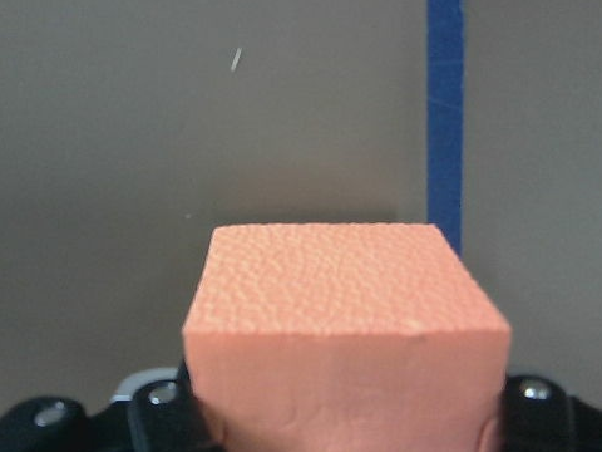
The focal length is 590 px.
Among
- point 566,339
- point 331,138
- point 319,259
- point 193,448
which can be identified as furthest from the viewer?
point 566,339

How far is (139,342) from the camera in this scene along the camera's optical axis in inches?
6.49

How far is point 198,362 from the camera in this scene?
0.331 feet

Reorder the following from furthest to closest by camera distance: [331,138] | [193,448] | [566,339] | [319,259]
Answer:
[566,339], [331,138], [319,259], [193,448]

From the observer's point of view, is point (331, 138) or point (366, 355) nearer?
point (366, 355)

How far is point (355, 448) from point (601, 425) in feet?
0.138

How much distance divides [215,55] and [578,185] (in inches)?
4.01

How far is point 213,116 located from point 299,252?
42 mm

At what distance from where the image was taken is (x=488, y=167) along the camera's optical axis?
155 millimetres

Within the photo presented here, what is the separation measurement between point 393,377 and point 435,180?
0.225ft

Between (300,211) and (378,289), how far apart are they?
4.7 centimetres

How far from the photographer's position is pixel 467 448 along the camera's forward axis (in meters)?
0.109

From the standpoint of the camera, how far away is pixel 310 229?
5.88 inches

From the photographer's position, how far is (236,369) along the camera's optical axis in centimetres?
10.1

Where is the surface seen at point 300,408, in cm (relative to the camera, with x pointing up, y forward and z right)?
(-3.2, 10.3, 0.0)

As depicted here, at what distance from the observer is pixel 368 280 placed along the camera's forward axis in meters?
0.118

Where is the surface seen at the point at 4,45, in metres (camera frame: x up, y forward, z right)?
(0.043, 0.138, -0.072)

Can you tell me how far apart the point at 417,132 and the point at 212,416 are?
8.7 cm

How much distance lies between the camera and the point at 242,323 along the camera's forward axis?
102 millimetres

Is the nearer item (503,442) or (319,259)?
(503,442)

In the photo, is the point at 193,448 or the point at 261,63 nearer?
the point at 193,448

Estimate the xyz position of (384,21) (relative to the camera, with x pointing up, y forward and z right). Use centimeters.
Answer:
(5.0, 14.2, 2.0)

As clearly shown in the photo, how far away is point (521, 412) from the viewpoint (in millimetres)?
109
